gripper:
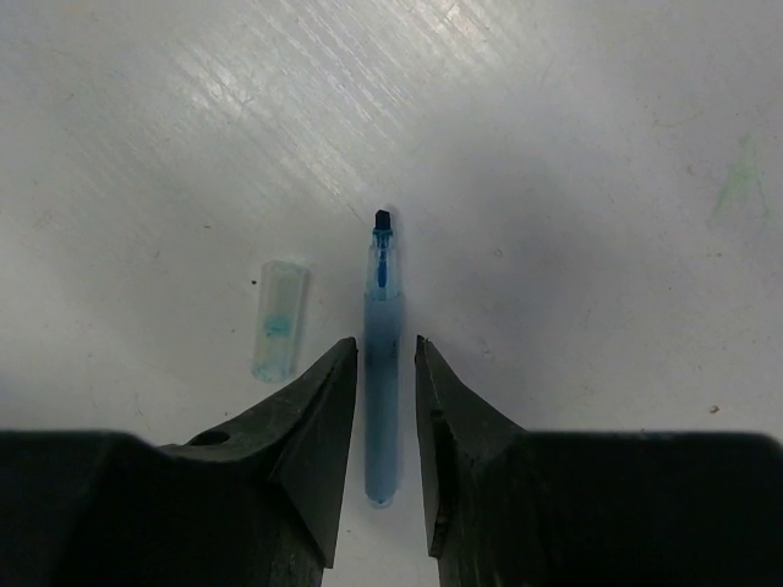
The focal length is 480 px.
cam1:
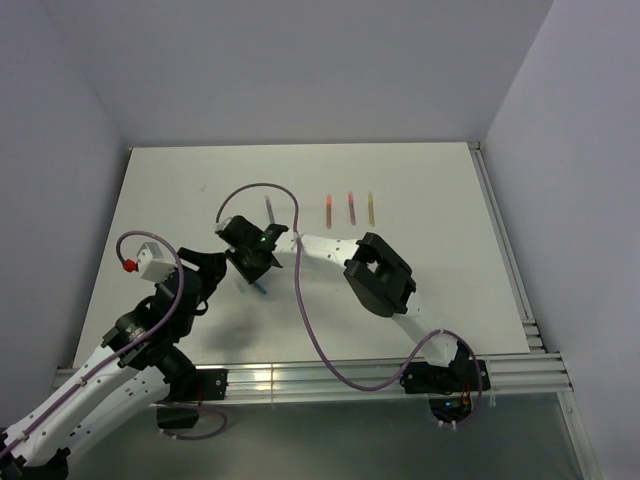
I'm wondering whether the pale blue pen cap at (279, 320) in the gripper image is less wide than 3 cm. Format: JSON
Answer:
{"result": true}
